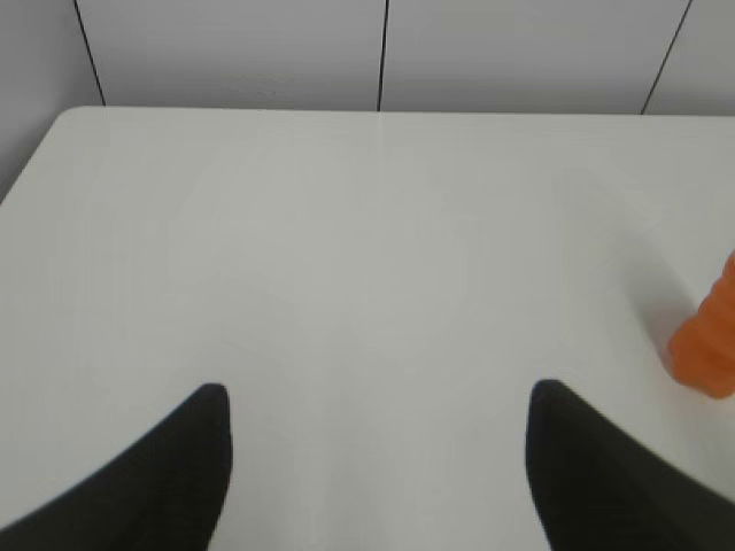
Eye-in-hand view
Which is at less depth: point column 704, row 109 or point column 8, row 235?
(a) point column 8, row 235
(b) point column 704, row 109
a
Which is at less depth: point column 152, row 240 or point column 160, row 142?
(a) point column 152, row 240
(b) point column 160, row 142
a
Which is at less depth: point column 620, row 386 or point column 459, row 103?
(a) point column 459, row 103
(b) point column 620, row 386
b
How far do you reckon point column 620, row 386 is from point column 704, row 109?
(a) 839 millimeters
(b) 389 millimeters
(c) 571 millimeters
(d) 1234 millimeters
c
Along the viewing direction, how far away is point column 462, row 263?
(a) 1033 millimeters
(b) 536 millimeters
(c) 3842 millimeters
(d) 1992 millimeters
b
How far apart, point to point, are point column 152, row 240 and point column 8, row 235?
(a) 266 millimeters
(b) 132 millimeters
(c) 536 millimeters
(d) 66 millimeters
b
